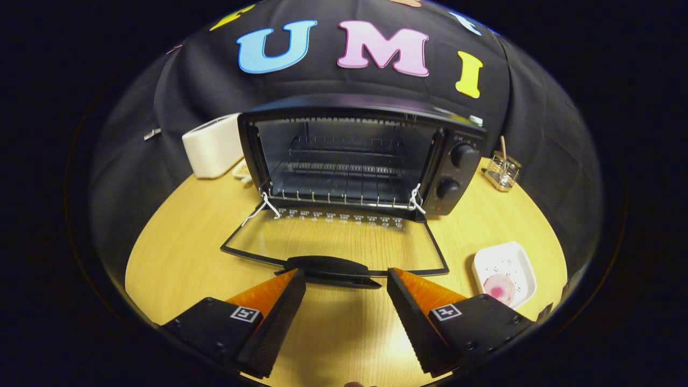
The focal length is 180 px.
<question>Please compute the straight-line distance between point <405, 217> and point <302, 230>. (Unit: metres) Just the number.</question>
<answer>0.170</answer>
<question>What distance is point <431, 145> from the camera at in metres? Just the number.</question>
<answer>0.203</answer>
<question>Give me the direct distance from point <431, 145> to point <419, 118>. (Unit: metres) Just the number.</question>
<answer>0.051</answer>
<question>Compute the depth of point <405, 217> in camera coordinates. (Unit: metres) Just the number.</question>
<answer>0.283</answer>
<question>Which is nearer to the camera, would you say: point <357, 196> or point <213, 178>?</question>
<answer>point <357, 196></answer>
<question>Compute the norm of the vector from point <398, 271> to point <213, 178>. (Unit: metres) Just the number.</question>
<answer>0.515</answer>
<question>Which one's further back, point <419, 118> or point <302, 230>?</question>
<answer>point <302, 230></answer>
